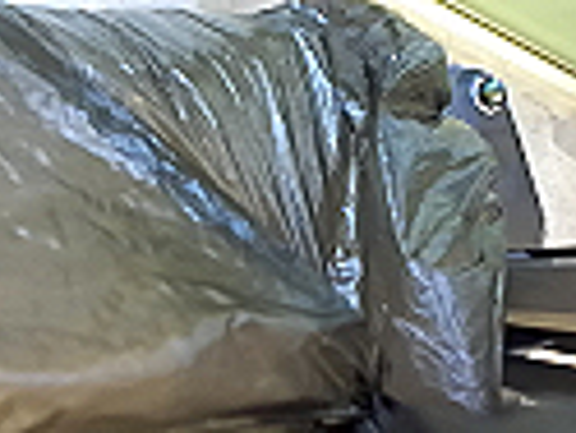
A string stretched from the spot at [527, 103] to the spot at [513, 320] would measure 109.4 cm.
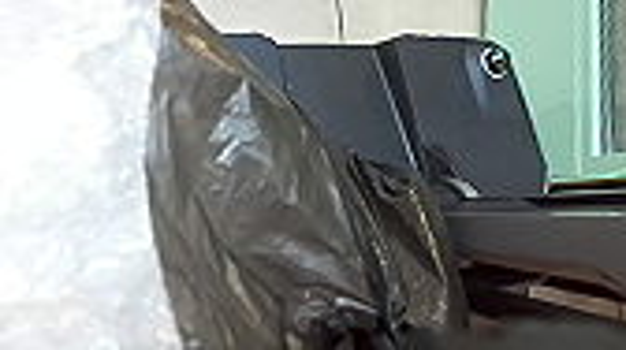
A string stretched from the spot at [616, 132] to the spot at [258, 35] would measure 71.0 cm.
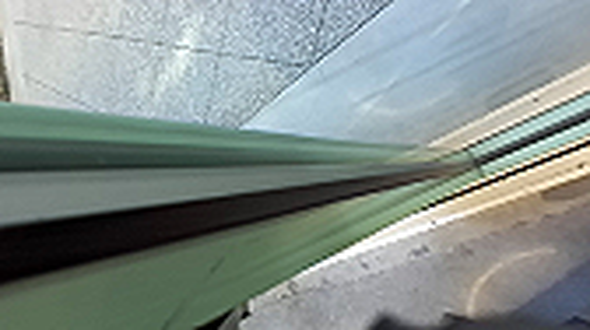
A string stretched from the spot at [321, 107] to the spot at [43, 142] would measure 104.9 cm.
